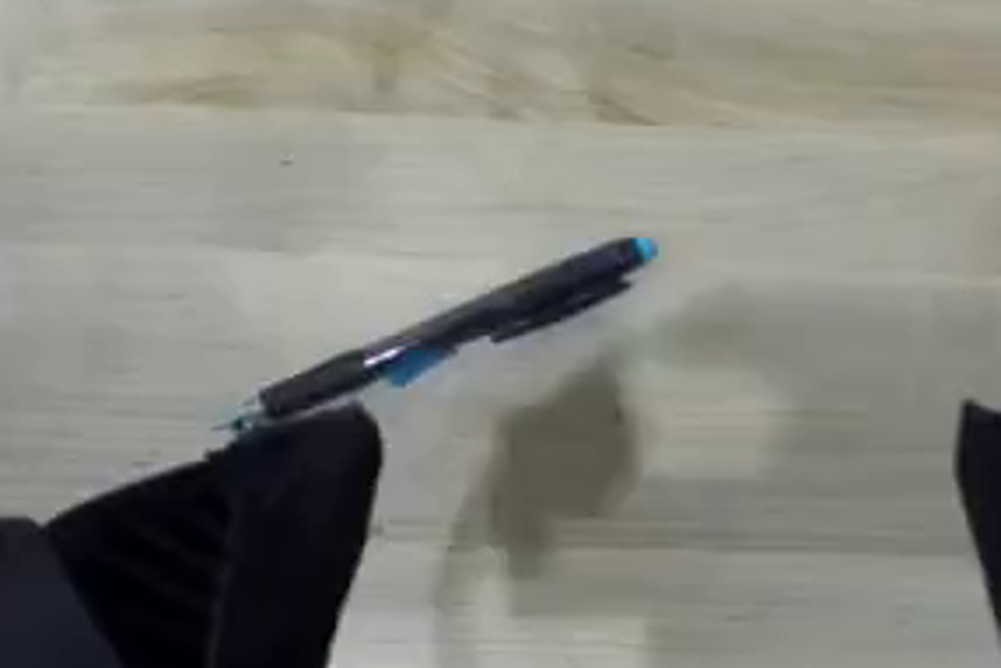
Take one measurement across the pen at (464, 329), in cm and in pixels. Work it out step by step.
Actual size ≈ 14.6 cm
Opposite edges: (229, 428), (655, 251)
Size in pixels = √((655 - 229)² + (428 - 251)²) = 461 px
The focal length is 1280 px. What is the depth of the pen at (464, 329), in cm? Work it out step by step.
Distance from the camera = focal length · actual size / size in pixels = 1280 · 14.6 / 461 = 40.5 cm
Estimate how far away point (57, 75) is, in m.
0.409
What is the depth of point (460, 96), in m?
0.413
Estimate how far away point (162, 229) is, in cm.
40.8
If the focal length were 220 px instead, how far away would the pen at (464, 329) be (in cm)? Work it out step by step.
Distance from the camera = focal length · actual size / size in pixels = 220 · 14.6 / 461 = 7.0 cm
